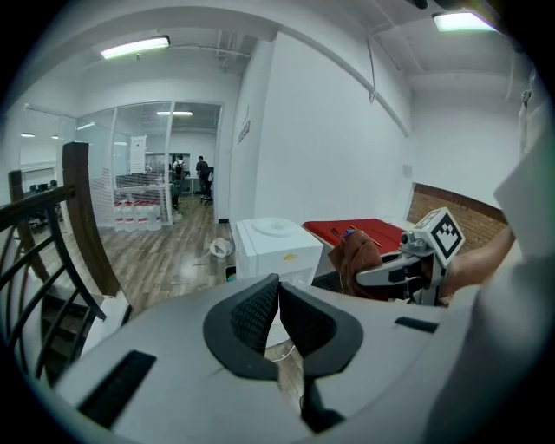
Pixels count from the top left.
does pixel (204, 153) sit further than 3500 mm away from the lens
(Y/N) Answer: Y
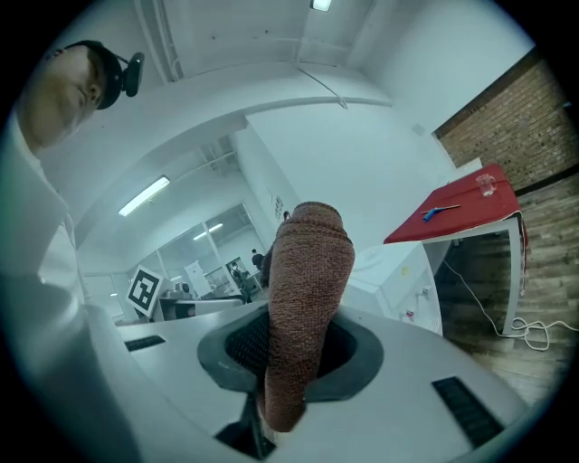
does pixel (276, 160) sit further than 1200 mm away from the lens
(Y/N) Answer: N
